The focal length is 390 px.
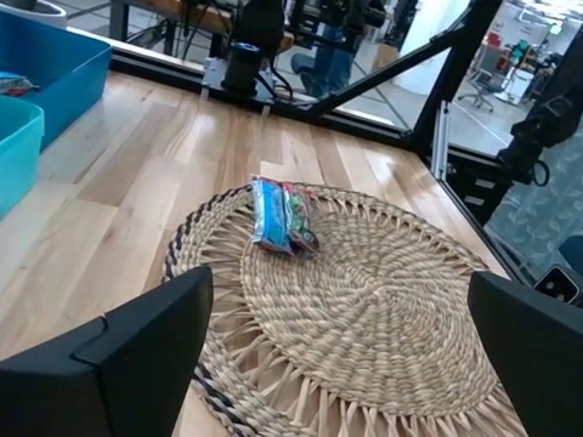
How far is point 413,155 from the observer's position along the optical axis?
76.6cm

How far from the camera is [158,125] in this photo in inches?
21.41

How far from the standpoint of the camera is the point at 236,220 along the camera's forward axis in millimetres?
393

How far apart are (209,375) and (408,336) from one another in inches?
6.56

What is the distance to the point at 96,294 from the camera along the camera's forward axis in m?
0.280

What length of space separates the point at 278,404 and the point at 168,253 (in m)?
0.153

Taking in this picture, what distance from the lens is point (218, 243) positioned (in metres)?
0.355

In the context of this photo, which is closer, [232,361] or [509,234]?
[232,361]

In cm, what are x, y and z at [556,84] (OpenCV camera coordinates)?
(52.5, -26.6, 74.4)

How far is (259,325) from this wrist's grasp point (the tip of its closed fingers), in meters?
0.192

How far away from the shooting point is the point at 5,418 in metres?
0.044

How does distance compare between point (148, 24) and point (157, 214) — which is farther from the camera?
point (148, 24)

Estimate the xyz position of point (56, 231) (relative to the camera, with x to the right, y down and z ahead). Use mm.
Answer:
(-186, 10, 321)

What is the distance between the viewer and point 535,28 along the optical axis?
382.7 cm

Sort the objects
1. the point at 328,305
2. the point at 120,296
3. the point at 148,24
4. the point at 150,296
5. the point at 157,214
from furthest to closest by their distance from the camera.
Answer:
the point at 148,24 > the point at 157,214 > the point at 328,305 > the point at 120,296 > the point at 150,296

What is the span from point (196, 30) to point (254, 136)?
1.291m

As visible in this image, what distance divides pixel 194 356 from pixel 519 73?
4.767 metres

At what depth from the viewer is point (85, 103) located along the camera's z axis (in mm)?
504

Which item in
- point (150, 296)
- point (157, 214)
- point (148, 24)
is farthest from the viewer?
point (148, 24)

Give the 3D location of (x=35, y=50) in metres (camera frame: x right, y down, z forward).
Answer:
(-0.344, -0.227, 0.548)

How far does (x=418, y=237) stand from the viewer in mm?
476

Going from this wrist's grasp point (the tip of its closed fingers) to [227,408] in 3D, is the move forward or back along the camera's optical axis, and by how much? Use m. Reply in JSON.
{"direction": "forward", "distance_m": 0.121}

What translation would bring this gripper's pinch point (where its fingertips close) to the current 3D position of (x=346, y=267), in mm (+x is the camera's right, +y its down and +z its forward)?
(37, 28, 270)

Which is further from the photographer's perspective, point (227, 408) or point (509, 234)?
point (509, 234)

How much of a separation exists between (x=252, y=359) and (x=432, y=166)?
0.563m

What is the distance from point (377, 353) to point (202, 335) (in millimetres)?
226

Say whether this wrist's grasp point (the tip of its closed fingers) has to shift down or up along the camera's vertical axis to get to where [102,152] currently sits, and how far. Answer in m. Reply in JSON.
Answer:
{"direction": "up", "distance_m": 0.093}
